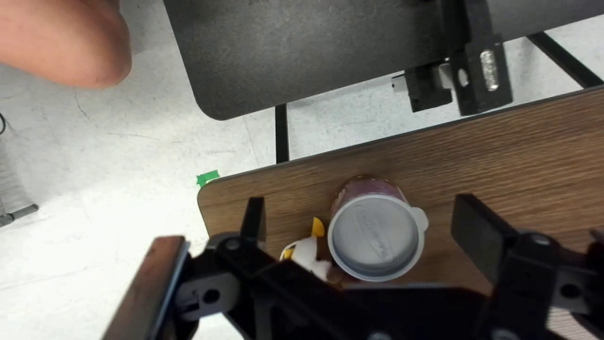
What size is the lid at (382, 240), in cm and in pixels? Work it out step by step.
Physical size ≈ 6.1 cm
Edges: (331, 221), (420, 254)
Apparent size = √((420 - 331)² + (254 - 221)²) = 95 px
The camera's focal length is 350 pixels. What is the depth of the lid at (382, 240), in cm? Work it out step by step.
Depth = focal length · physical size / apparent size = 350 · 6.1 / 95 = 22.5 cm
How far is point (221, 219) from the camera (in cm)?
32.6
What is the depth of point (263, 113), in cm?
102.6
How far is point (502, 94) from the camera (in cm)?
14.7
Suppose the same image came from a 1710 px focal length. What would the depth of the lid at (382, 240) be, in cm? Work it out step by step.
Depth = focal length · physical size / apparent size = 1710 · 6.1 / 95 = 109.8 cm
